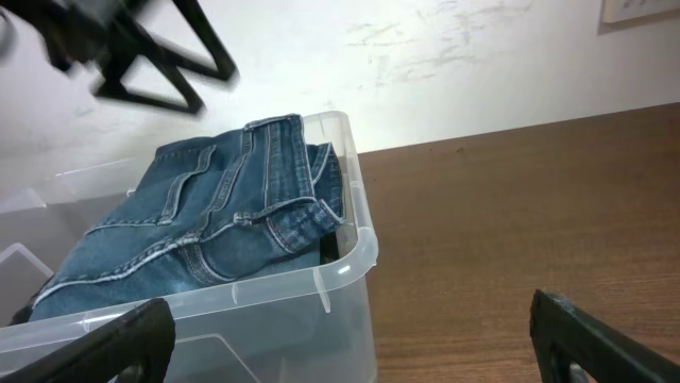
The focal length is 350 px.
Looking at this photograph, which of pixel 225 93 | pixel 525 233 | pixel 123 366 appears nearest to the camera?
pixel 123 366

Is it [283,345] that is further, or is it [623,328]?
[623,328]

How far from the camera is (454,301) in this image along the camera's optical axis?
308 mm

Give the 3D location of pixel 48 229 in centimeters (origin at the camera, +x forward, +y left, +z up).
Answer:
(40.0, 33.9, -4.6)

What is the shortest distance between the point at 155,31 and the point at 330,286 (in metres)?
0.577

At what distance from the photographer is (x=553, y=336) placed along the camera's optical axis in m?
0.077

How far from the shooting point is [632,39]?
0.511 meters

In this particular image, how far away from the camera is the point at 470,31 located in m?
0.527

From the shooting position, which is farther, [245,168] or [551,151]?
[551,151]

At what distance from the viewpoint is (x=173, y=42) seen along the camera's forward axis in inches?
22.35

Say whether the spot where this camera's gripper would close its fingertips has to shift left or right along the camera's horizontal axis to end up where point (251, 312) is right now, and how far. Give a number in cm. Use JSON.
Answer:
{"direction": "left", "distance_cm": 5.1}

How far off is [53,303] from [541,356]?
26.6 centimetres

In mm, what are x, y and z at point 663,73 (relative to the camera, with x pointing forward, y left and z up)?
(532, -508, 181)

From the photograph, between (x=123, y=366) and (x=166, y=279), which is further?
(x=166, y=279)

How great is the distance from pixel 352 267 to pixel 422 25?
0.476m

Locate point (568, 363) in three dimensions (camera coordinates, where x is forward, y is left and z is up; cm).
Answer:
(7.4, -5.0, -3.7)

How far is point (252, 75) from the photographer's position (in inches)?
23.03

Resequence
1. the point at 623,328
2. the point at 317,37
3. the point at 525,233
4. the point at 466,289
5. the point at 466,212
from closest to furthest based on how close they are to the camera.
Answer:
the point at 623,328 → the point at 466,289 → the point at 525,233 → the point at 466,212 → the point at 317,37

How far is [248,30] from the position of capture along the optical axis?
0.552 meters

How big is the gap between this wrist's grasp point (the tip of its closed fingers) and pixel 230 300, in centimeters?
10.6

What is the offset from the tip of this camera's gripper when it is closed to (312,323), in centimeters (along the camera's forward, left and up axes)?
(12.8, 1.5, -5.2)

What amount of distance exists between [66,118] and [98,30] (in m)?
0.596

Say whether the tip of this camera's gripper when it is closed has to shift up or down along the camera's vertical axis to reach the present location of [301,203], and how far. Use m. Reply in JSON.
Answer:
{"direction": "up", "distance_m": 0.025}

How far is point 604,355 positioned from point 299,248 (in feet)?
0.624

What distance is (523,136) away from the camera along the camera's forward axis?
561 millimetres

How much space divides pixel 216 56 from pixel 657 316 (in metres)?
0.370

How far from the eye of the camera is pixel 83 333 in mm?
174
